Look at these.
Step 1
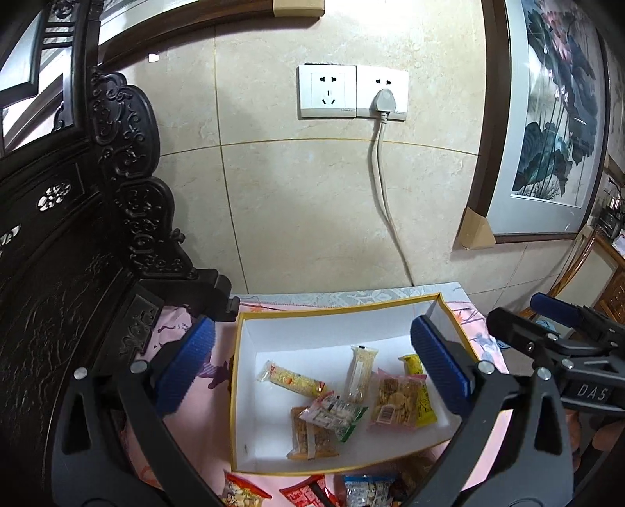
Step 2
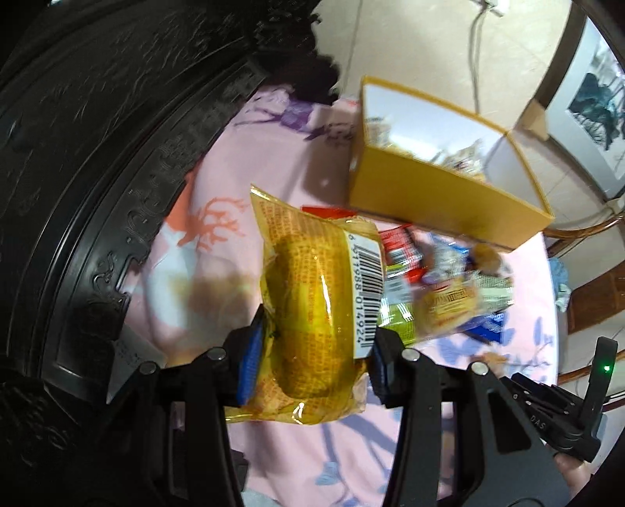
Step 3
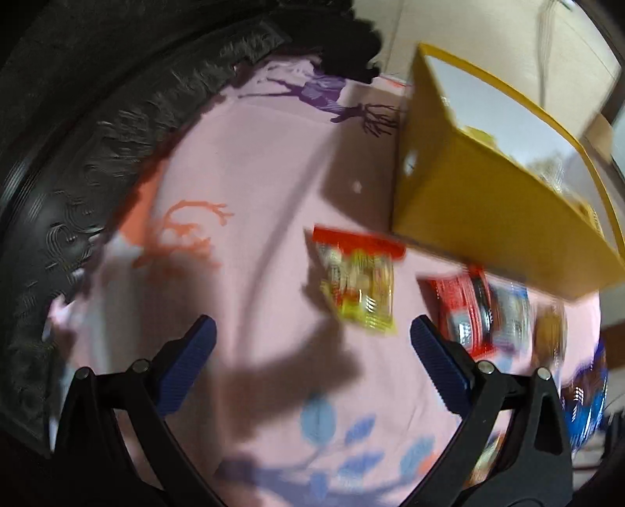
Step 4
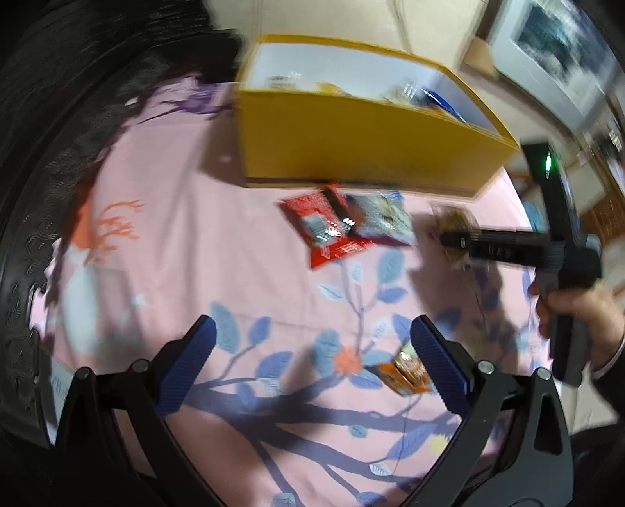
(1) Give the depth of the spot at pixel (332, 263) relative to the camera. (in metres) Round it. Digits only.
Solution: 0.23
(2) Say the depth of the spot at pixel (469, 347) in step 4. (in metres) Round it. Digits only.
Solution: 0.20
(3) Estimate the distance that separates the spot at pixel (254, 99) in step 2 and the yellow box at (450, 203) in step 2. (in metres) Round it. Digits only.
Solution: 0.43
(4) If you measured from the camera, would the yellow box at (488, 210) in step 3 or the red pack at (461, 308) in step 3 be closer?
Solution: yellow box
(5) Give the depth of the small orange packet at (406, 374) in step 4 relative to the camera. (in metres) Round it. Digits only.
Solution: 0.19
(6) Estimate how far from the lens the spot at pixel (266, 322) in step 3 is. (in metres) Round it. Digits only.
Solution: 0.17
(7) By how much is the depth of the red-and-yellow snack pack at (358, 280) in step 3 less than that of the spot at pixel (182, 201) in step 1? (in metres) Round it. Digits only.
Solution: 0.23
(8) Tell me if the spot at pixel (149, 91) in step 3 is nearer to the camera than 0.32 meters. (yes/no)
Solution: yes
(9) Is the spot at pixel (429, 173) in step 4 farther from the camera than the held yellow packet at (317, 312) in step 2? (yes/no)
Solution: yes
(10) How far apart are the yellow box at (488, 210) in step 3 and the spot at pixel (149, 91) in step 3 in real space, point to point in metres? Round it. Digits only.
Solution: 0.29
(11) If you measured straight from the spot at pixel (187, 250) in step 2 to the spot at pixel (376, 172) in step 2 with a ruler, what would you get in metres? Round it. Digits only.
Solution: 0.25
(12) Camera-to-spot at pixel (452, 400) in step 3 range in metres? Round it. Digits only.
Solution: 0.06
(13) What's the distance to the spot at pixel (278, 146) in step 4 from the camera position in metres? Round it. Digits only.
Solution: 0.21
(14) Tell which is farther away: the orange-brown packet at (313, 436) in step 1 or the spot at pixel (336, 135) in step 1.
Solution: spot at pixel (336, 135) in step 1
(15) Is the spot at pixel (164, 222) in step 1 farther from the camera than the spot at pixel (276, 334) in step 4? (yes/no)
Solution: yes
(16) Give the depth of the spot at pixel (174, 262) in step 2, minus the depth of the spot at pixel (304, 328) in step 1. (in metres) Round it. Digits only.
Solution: -0.10
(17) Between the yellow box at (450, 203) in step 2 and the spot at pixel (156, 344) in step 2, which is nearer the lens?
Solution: spot at pixel (156, 344) in step 2
